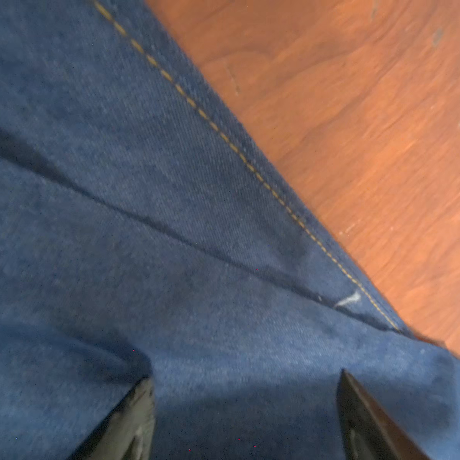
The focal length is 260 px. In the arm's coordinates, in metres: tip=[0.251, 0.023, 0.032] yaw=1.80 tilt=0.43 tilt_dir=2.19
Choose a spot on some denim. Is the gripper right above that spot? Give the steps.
Denim: at (106, 248)
Spot straight below the gripper: (228, 351)
Gap right in the picture ≈ -0.040 m
Gap up in the picture ≈ 0.049 m
Picture right, in the arm's axes = (cos(yaw), sin(yaw)) = (cos(1.80), sin(1.80)) = (-0.227, 0.974)
Picture up, in the arm's axes = (-sin(yaw), cos(yaw)) = (-0.974, -0.227)
Move = gap right × picture right + gap up × picture up = -0.040 × (-0.227, 0.974) + 0.049 × (-0.974, -0.227) = (-0.039, -0.050) m
Target = tip + move = (0.251, 0.023) + (-0.039, -0.050) = (0.212, -0.027) m
Distance to move = √((-0.039)² + (-0.050)²) = 0.063 m
Lined up (within 0.02 m)? 0.063 ≥ 0.02, so no
